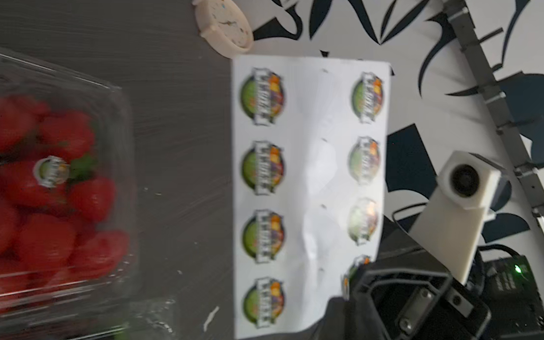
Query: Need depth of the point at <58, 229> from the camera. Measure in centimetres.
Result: 32.9 cm
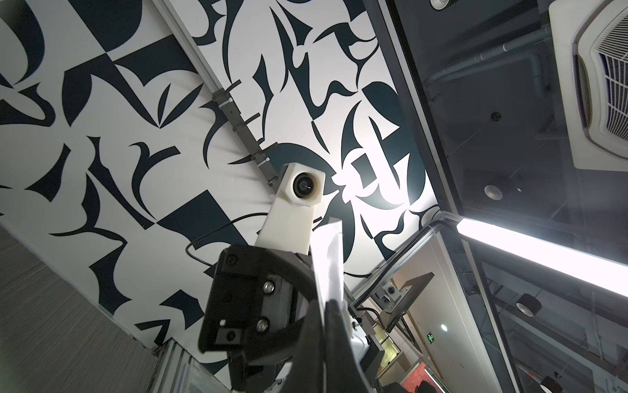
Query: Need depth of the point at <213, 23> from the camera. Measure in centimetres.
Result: 51.3 cm
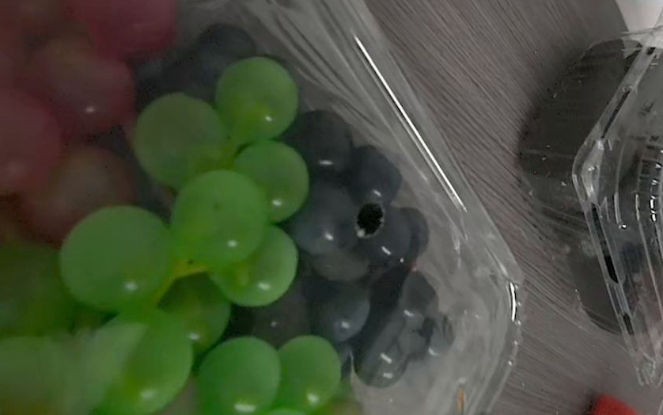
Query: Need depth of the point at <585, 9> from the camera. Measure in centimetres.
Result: 32.4 cm
